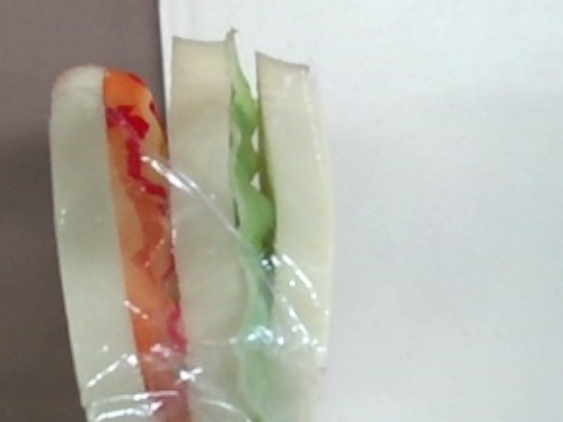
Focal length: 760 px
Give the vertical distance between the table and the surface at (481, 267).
0.0 cm
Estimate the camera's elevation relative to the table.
30.7 cm
